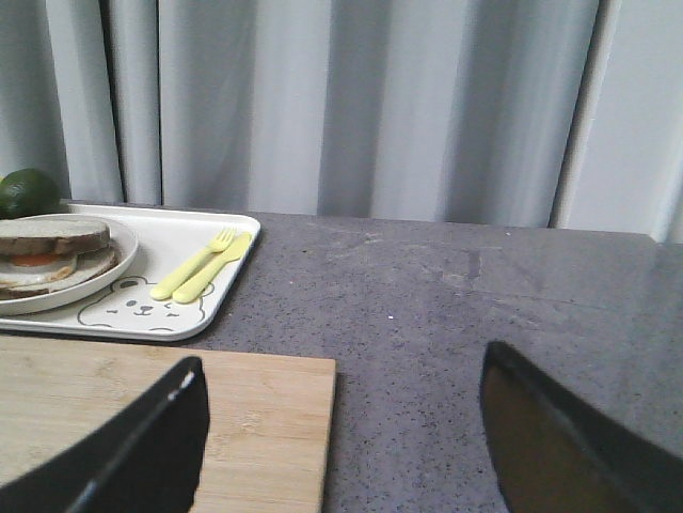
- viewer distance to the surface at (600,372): 44.5 centimetres.
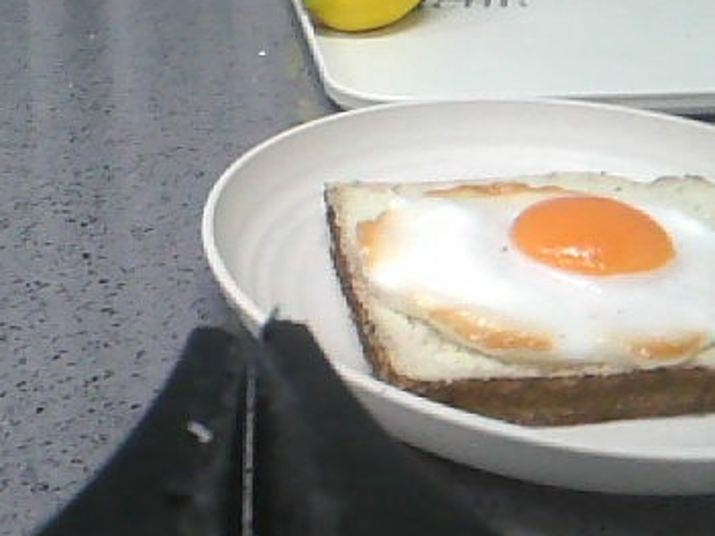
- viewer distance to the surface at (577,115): 37.0 centimetres.
